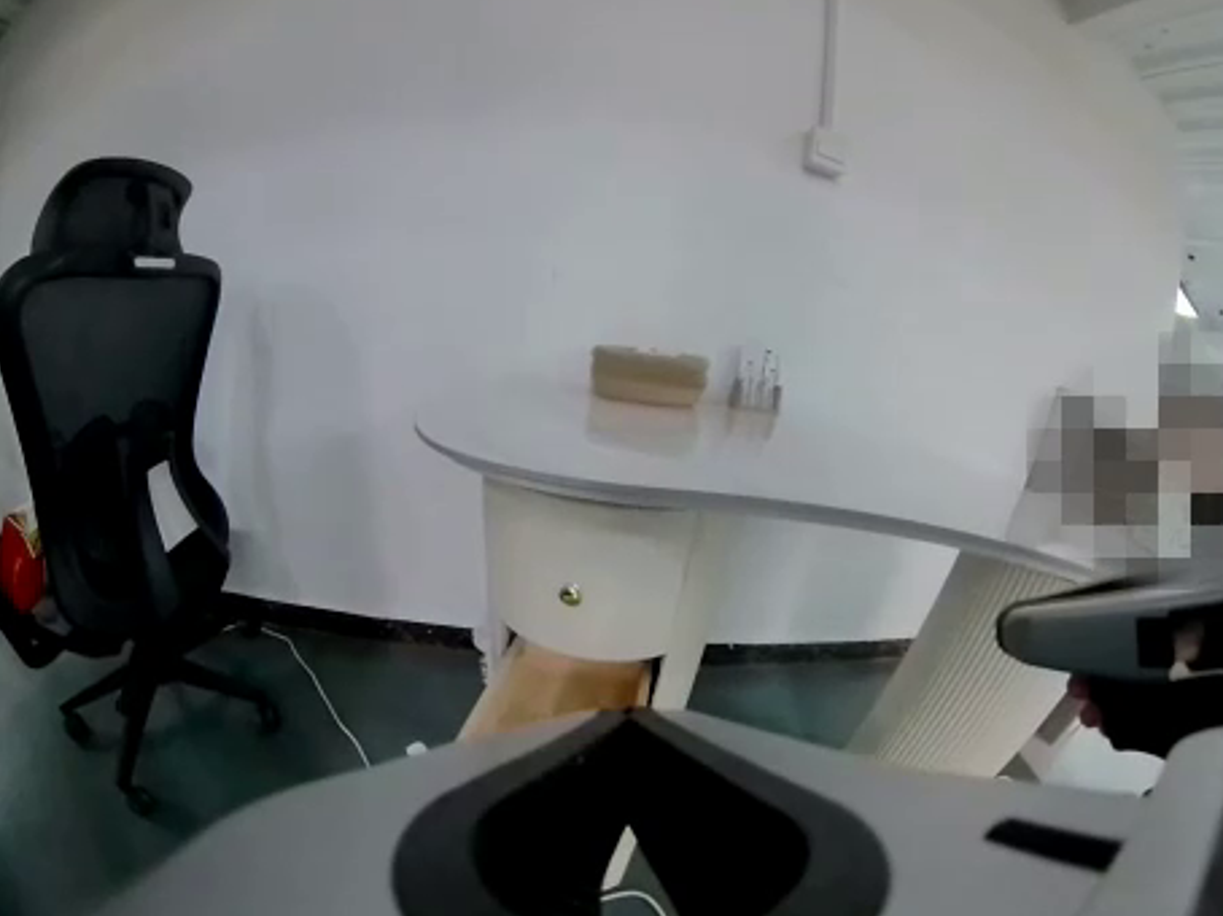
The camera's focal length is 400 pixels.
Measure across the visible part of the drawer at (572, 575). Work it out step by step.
True size ≈ 23.7 cm
Endpoints: (490, 562), (678, 592)
Size in the image = sqrt((678 - 490)^2 + (592 - 562)^2) = 190 px
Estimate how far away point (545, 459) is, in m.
0.356
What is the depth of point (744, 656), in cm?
111.6
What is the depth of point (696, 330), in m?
0.765
